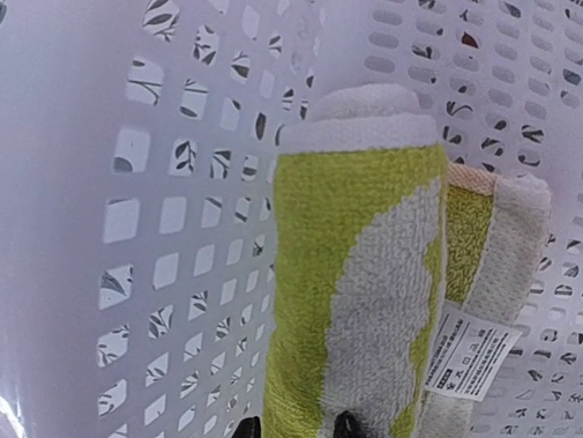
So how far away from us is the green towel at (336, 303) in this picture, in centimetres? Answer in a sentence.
The range from the camera to the green towel at (336, 303) is 7.8cm.
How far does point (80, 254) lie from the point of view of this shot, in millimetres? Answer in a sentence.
Point (80, 254) has a depth from the camera of 52mm.
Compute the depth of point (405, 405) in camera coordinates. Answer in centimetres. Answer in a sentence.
Measured from the camera, point (405, 405) is 8.2cm away.
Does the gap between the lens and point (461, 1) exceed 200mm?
No.
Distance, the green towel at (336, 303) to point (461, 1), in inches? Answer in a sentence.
The real-world distance between the green towel at (336, 303) and point (461, 1) is approximately 4.9in.
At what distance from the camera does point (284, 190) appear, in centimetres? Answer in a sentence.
The distance between the lens and point (284, 190) is 8.1cm.
